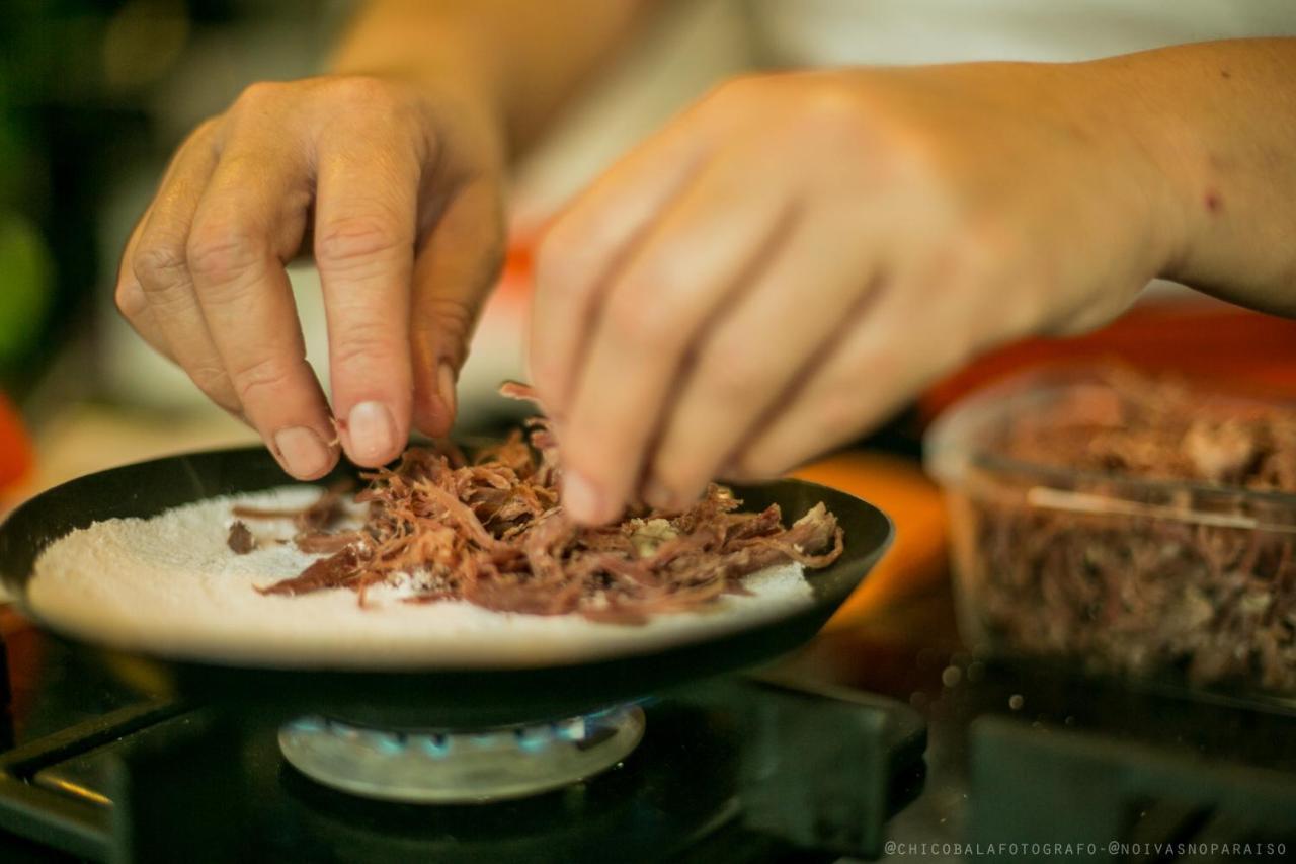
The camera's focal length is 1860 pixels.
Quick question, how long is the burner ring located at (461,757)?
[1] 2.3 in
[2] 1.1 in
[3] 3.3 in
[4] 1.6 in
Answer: 3
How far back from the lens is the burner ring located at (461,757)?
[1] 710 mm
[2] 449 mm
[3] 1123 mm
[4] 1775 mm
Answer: 2
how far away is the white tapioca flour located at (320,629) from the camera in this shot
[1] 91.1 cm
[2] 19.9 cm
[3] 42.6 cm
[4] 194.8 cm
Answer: 3
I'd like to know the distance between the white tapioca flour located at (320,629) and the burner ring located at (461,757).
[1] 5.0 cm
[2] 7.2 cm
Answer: 1
